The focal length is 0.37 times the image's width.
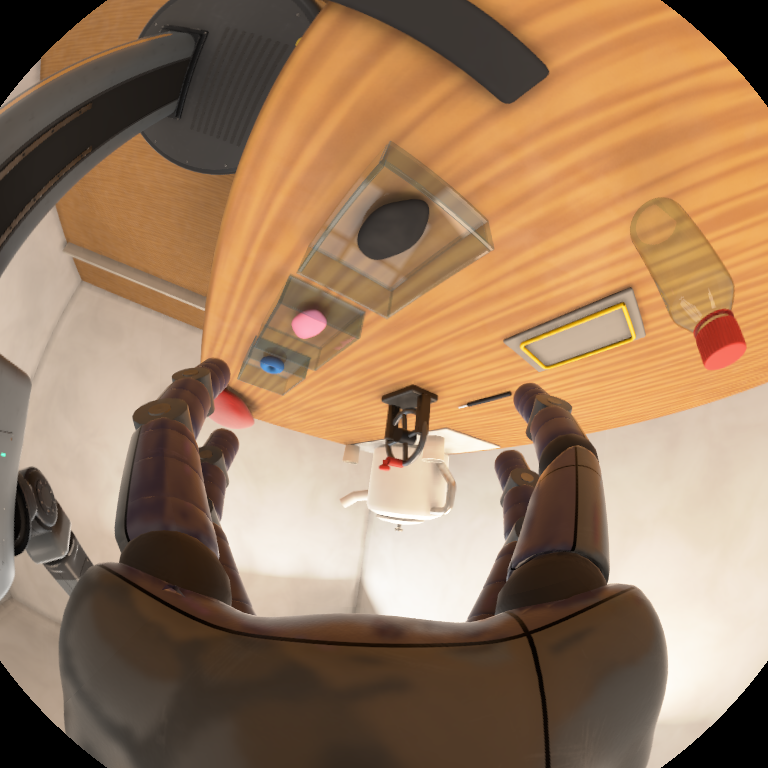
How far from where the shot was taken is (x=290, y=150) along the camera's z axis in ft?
0.50

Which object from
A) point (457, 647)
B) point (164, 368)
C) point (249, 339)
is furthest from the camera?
point (164, 368)

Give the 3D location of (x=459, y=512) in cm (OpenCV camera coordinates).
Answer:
(47.1, 80.2, 161.7)

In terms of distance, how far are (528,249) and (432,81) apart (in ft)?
0.53

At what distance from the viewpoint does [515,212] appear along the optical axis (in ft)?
0.59

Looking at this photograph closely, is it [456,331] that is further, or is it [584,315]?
[456,331]

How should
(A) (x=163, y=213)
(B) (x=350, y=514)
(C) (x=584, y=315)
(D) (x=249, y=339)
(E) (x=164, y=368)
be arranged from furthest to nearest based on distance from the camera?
(B) (x=350, y=514) > (E) (x=164, y=368) > (A) (x=163, y=213) > (D) (x=249, y=339) > (C) (x=584, y=315)

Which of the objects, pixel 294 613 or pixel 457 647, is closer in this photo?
pixel 457 647

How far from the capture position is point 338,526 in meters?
2.16

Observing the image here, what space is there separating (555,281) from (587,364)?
7.90 inches

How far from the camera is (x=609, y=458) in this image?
1001mm

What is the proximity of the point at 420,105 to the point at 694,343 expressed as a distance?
1.548ft

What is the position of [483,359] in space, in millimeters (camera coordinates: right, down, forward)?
(146, -36, 399)

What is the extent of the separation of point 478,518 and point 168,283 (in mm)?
2381

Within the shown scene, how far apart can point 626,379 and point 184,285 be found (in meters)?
2.04

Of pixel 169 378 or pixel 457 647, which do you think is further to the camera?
pixel 169 378

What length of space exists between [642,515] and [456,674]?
1.43 m

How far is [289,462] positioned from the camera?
207.6 cm

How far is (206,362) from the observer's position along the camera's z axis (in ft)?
0.42

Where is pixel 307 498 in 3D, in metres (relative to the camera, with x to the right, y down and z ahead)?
(-0.604, 0.905, 2.077)

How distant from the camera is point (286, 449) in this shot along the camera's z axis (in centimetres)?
209.0

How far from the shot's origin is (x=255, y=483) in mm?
1872

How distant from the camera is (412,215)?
189 millimetres
